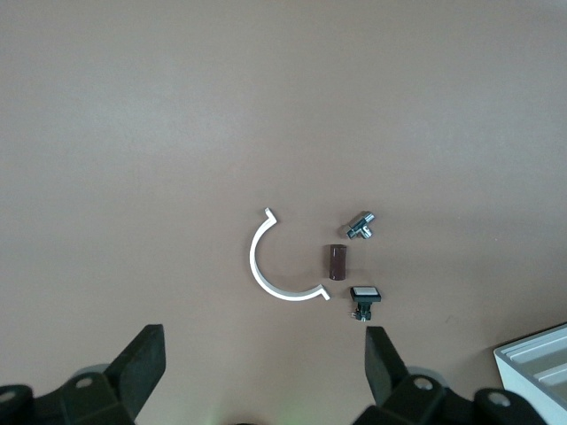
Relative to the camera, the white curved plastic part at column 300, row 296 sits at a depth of sixty-three centimetres.
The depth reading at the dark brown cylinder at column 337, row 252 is sixty-one centimetres.
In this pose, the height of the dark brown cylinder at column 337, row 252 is two centimetres.
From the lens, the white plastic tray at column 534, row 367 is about sixty-four centimetres away.
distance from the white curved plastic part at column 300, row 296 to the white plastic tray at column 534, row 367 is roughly forty-six centimetres
